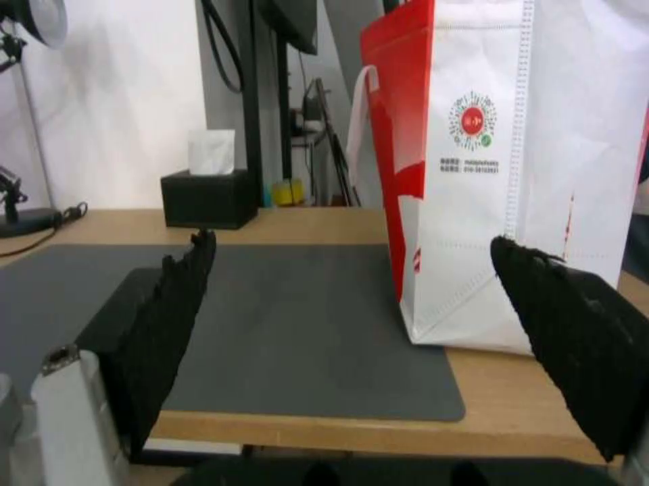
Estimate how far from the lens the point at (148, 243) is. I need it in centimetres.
roughly 72.9 cm
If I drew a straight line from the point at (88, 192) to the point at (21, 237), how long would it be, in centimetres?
roughly 24.1 cm
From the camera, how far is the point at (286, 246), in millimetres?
roughly 687 mm
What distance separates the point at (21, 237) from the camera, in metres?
roughly 0.794 m
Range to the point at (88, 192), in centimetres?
roughly 101.0 cm
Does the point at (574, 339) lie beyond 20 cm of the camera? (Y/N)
N
